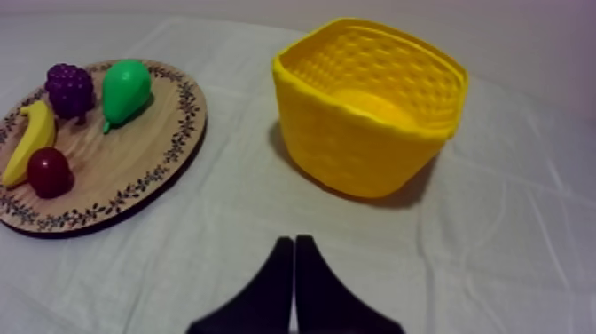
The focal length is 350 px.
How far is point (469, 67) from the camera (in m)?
0.604
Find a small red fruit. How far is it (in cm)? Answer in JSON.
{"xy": [50, 178], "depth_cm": 26.6}
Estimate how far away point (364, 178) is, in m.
0.317
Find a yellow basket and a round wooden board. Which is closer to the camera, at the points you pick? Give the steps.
Yellow basket: pixel (371, 87), depth ≈ 47.1 cm
Round wooden board: pixel (122, 162), depth ≈ 32.5 cm
Compare the depths: 32.5 < 47.1
Closer to the camera: round wooden board
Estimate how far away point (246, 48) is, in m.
0.533
